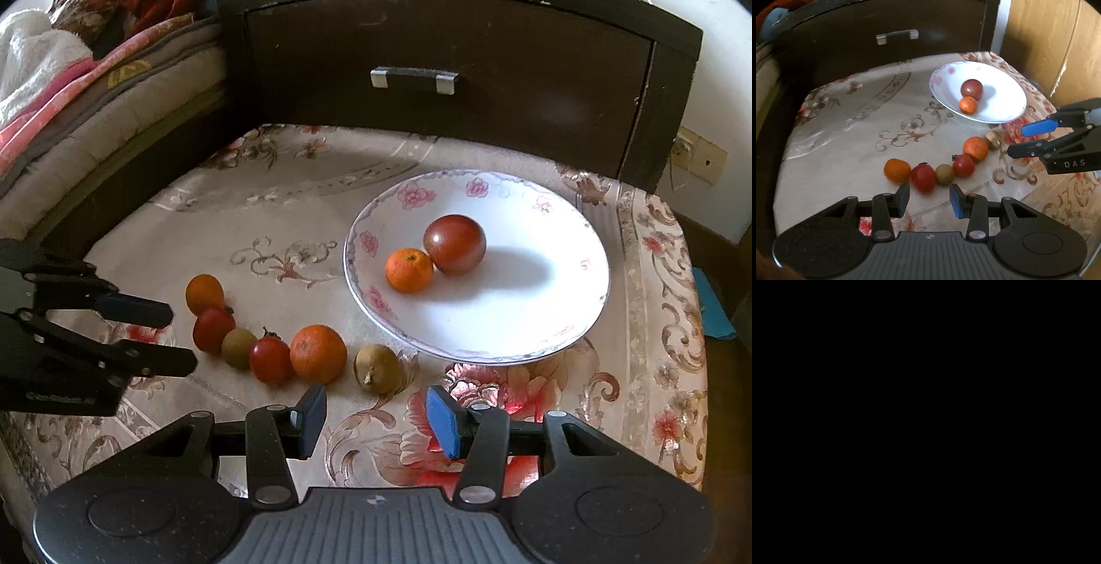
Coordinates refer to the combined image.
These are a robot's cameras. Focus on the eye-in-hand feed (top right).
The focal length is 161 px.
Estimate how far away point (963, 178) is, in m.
0.209
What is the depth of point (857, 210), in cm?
8.1
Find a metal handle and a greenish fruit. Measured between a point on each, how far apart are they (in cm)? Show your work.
Metal handle: pixel (913, 34), depth ≈ 28.6 cm
Greenish fruit: pixel (945, 175), depth ≈ 19.4 cm
Gap in the image plane ≈ 28.7 cm
Depth gap = 28.6 − 19.4 = 9.2 cm
Straight-line distance = √(gap in the image plane² + depth gap²) = √(28.7² + 9.2²) = 30.1 cm
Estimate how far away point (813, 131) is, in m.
0.241
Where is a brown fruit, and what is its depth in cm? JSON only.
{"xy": [992, 140], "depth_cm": 22.2}
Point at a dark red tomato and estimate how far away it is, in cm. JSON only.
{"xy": [971, 89], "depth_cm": 25.3}
